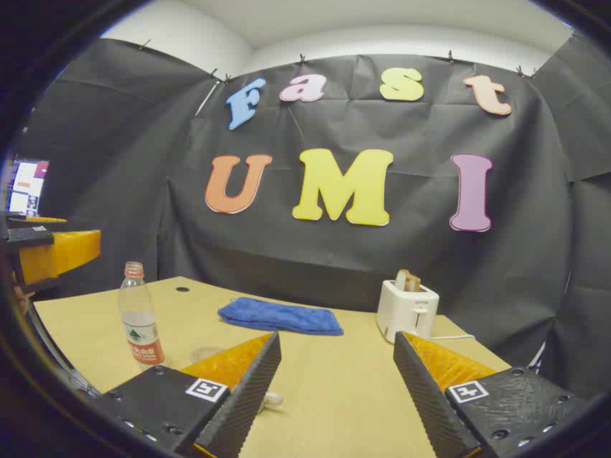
* **nearer to lens (pixel 431,252 / pixel 293,191):** pixel 431,252
* **pixel 419,147 depth estimate (centimeters):** 71.6
* **depth of pixel 365,162 (centimeters):** 78.7
* **farther from lens, pixel 509,106 or pixel 168,152:** pixel 168,152
* **Euclidean pixel 509,106–pixel 517,146 (centimeters):** 26.9
